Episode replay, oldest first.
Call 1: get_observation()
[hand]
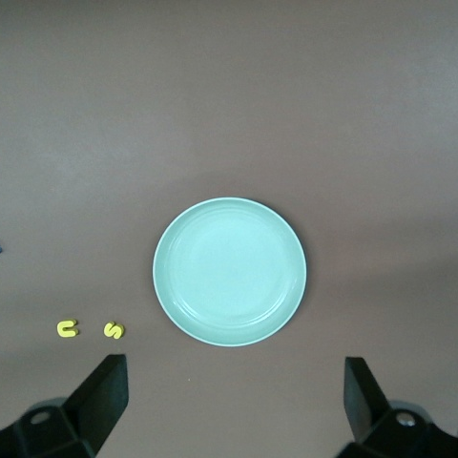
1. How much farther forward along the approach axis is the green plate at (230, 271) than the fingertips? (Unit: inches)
Something like 13in.
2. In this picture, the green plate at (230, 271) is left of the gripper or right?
Left, that's it.
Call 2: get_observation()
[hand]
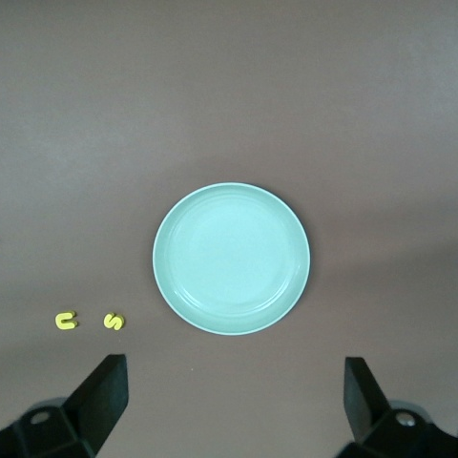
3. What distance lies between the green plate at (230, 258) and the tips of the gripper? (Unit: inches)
13in away.
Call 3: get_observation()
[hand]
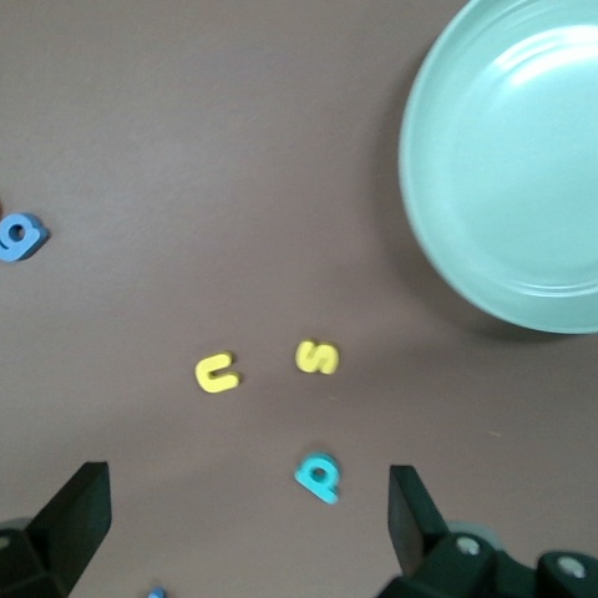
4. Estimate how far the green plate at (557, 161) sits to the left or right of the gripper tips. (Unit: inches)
Just about 7in to the right.
